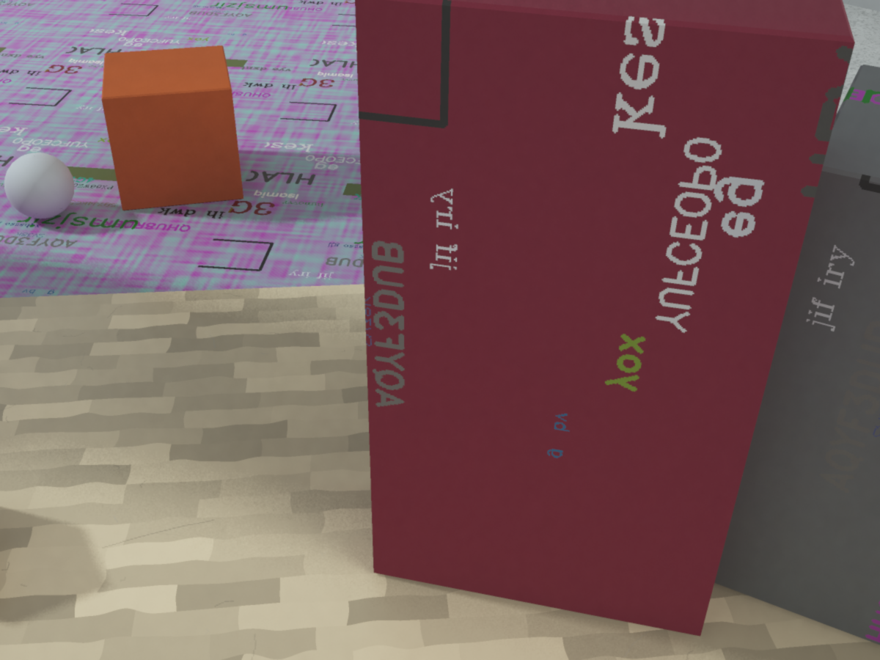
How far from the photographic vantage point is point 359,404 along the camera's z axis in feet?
1.145

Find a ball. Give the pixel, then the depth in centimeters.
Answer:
(39, 185), 43.5 centimeters

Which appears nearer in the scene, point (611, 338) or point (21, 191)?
point (611, 338)

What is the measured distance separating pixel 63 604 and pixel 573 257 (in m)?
0.172

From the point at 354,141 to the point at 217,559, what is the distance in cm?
28.6

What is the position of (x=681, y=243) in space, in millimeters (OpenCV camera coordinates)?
(49, -18, 206)

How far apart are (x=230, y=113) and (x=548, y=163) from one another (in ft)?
0.905

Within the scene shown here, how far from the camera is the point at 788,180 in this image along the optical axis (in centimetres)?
19.3

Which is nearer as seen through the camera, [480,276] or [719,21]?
[719,21]

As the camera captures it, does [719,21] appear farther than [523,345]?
No

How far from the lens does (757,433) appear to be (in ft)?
0.830

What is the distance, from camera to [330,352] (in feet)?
1.224

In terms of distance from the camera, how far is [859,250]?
0.710ft

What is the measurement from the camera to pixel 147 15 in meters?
0.680

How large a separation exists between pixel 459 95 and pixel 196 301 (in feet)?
0.742

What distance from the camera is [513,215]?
0.211 metres

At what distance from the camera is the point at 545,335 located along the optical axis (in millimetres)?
227

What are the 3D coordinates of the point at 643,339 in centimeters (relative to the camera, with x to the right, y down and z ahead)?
(4.5, 0.2, 22.1)
